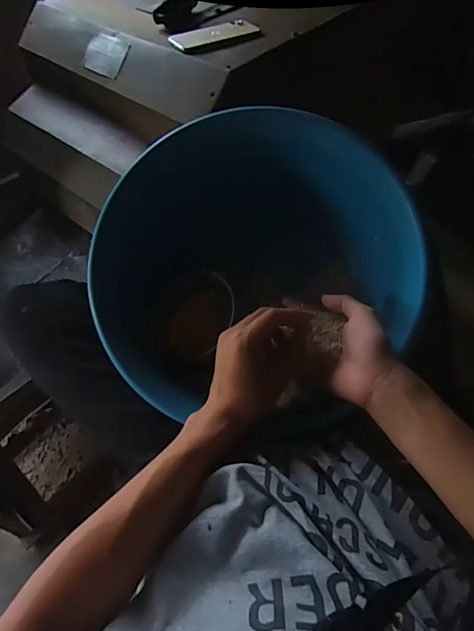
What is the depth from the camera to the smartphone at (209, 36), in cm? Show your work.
Edge pixels: (173, 47), (258, 27)
Actual span across the view ≈ 16.0 cm
Span in pixels = √((258 − 173)² + (47 − 27)²) = 87 px
Focal length ≈ 420 px
Distance = focal length × actual span / span in pixels = 420 × 16.0 / 87 = 77.2 cm
